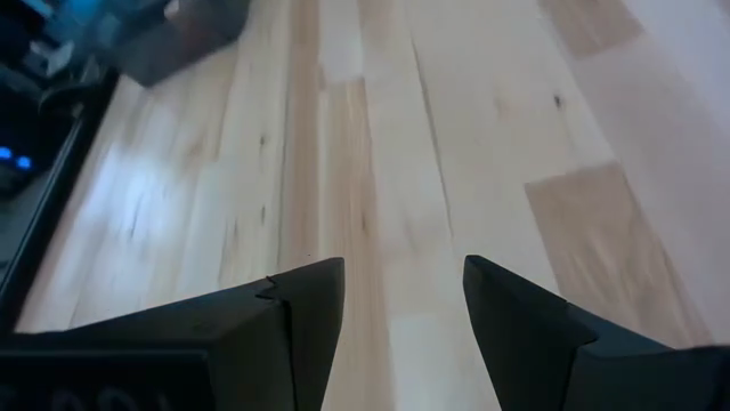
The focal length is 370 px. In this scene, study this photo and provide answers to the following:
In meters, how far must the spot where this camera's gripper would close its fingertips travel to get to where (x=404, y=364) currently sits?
0.101

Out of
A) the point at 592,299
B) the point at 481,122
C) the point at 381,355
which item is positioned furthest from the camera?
the point at 481,122

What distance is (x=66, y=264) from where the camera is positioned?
384 millimetres

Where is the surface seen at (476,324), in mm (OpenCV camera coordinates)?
(28, 30, 95)

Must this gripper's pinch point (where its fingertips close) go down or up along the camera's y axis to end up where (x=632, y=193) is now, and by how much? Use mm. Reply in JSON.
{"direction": "up", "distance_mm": 27}

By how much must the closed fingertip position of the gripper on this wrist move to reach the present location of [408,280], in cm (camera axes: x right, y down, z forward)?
(1.3, 2.1, 10.0)

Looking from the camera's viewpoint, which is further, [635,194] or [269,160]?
[269,160]

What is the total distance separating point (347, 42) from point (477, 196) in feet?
0.690

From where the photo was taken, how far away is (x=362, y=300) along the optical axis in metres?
0.216

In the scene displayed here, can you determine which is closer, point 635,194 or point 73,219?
point 635,194

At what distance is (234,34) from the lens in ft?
1.464

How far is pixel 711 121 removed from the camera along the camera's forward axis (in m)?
0.178

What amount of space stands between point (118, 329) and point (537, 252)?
18.2cm

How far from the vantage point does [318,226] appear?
25.6 cm

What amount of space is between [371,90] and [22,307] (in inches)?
16.67

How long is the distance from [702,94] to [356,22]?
0.890ft

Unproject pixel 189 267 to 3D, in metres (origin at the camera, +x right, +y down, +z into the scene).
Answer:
(-0.143, 0.047, 0.295)

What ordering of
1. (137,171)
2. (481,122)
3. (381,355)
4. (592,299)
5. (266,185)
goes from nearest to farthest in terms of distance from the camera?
(592,299) → (381,355) → (481,122) → (266,185) → (137,171)

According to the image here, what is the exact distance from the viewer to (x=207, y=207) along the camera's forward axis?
321mm

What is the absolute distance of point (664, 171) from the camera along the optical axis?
17.7cm

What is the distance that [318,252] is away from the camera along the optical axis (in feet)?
0.806

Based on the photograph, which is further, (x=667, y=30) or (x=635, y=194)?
(x=667, y=30)

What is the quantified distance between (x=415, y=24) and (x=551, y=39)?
0.373ft

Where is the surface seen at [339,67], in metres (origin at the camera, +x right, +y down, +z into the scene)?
(-0.026, -0.126, 0.328)

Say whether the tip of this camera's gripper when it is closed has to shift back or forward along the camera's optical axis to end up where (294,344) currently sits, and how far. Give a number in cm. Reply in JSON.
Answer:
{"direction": "back", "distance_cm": 4.5}

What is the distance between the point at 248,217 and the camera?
0.291m

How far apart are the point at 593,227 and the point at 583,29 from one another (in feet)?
0.453
